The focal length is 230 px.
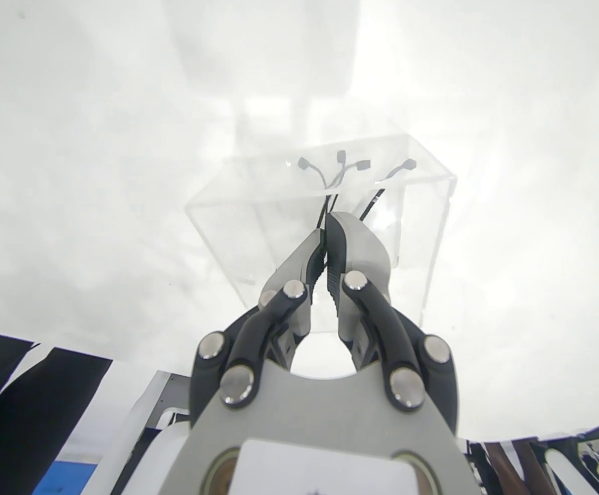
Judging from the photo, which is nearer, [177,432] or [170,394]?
[177,432]

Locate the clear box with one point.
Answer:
[434,220]

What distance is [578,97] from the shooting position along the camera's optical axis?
0.073 meters

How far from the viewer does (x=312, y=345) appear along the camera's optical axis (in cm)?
23.8

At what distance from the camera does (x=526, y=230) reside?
0.387ft

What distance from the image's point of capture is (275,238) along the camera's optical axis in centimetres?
14.4

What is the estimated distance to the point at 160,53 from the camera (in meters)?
0.086

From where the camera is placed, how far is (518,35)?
6.5cm

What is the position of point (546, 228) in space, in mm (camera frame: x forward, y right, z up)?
(115, 146, 11)

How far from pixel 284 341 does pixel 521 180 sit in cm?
13.7

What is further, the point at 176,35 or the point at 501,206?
the point at 501,206

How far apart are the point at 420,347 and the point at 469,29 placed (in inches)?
4.38

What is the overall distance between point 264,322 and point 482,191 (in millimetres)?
124

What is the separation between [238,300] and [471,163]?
7.28 inches

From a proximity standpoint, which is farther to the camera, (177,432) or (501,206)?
(177,432)

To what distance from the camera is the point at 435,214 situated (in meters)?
0.118

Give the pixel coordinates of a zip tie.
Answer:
(341, 155)

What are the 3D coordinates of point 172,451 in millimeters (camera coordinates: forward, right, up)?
(345, -165, -268)

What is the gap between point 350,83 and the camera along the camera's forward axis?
0.083 metres
